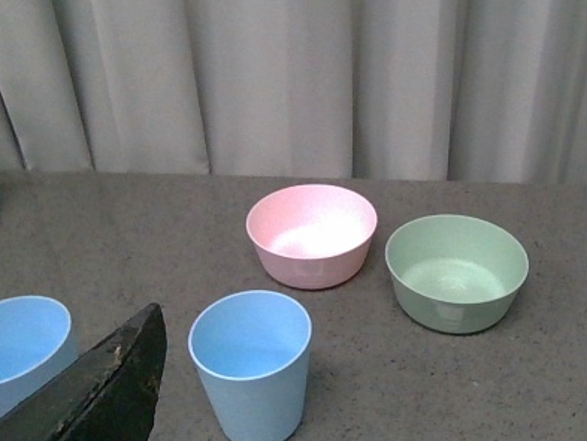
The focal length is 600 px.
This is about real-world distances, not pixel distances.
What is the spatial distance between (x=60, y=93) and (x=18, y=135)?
8.4cm

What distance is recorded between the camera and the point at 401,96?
2.104 feet

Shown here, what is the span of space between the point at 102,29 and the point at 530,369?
507 mm

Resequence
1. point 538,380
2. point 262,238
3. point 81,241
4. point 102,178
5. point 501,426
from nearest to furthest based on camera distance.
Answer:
point 501,426 → point 538,380 → point 262,238 → point 81,241 → point 102,178

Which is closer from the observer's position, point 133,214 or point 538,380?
point 538,380

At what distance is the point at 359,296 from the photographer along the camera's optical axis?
0.524 metres

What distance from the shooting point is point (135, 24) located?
0.602m

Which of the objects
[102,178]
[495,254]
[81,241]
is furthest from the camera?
[102,178]

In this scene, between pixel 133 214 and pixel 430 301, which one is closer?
pixel 430 301

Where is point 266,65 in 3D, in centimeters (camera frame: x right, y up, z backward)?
(-2.8, 16.6, -63.1)

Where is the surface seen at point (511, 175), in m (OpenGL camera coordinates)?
(0.260, 0.053, -0.686)

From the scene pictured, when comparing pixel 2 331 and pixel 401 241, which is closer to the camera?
pixel 2 331

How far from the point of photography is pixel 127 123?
0.681 metres

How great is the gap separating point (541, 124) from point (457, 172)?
4.52 inches

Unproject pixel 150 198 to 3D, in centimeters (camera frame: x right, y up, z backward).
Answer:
(-15.9, 2.6, -68.4)

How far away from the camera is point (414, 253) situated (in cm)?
53.5

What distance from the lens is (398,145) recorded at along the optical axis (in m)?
0.679

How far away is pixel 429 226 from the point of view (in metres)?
0.536

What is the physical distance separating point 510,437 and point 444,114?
36.6 cm

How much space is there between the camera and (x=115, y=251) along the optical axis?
1.979ft

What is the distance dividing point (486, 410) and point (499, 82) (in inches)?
14.93

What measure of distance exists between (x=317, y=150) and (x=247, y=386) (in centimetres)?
37.5

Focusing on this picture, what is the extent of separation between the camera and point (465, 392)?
429 mm
